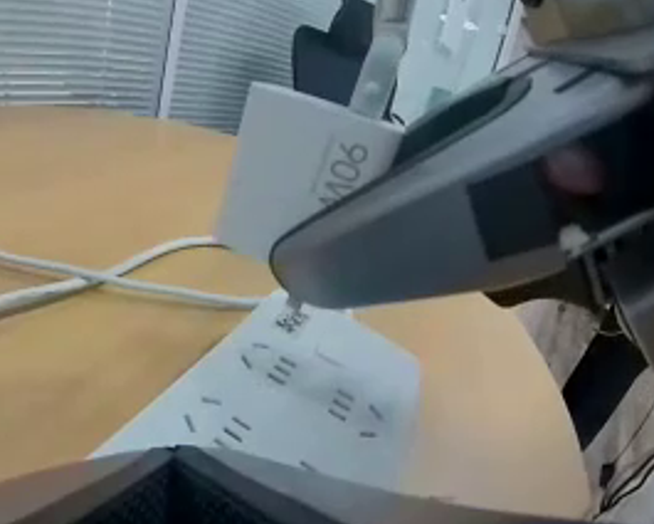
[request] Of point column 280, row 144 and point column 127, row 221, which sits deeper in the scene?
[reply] point column 127, row 221
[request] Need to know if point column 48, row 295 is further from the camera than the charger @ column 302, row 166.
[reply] yes
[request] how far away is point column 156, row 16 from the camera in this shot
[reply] 712 millimetres
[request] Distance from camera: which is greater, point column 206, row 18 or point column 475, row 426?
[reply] point column 206, row 18
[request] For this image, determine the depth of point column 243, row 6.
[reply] 893 millimetres
